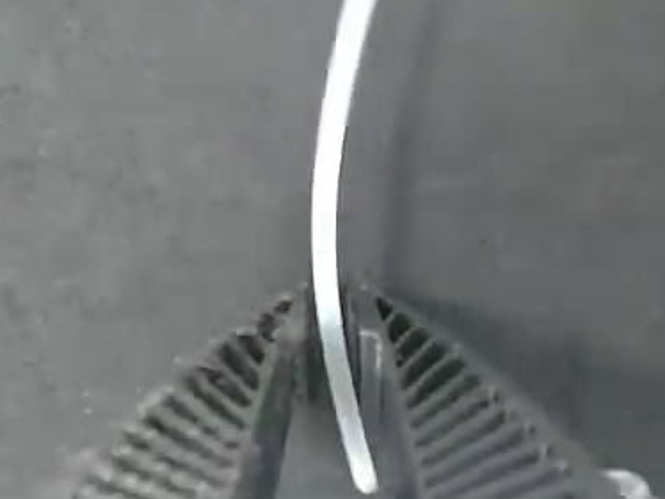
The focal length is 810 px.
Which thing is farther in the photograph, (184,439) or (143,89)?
(143,89)

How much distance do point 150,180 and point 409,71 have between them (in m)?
0.042

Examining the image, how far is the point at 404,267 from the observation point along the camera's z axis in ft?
0.396

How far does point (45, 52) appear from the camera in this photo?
0.408ft

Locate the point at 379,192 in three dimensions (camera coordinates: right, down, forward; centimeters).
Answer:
(0.7, -0.8, 12.0)

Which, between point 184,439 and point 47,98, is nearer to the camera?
point 184,439

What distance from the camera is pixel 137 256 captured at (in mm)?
126

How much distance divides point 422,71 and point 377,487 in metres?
0.063

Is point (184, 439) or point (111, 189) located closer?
point (184, 439)

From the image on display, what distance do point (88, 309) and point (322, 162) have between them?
0.043 metres

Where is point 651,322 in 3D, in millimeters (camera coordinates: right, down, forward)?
(47, 11, 117)

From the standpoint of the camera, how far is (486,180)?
4.64 inches

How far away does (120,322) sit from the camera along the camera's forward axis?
0.127 meters

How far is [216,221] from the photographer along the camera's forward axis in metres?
0.123

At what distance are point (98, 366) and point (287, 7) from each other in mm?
62

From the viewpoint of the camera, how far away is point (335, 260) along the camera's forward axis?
0.122 m

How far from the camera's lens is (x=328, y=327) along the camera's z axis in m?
0.120
